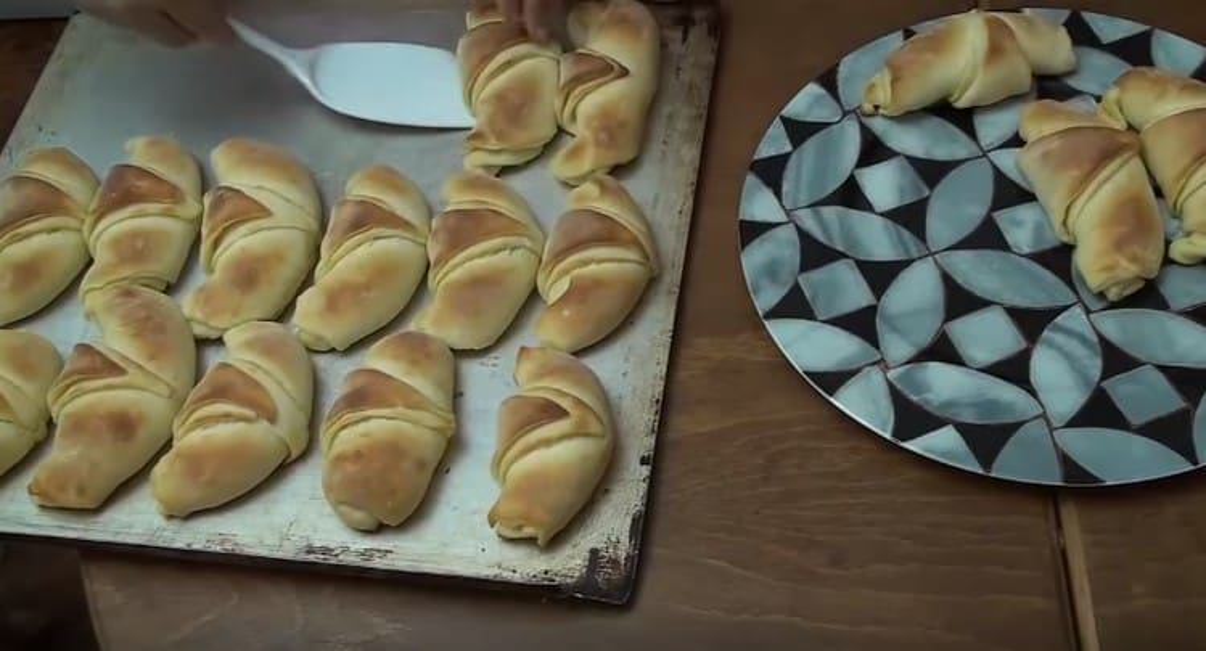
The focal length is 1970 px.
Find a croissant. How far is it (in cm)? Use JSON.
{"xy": [116, 397], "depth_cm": 105.2}
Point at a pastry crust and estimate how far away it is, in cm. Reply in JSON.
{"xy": [388, 431], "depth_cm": 101.0}
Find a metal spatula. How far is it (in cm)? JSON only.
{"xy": [375, 79], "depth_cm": 118.9}
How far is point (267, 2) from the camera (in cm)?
125.3
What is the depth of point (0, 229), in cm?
113.9
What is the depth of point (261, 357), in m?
1.052
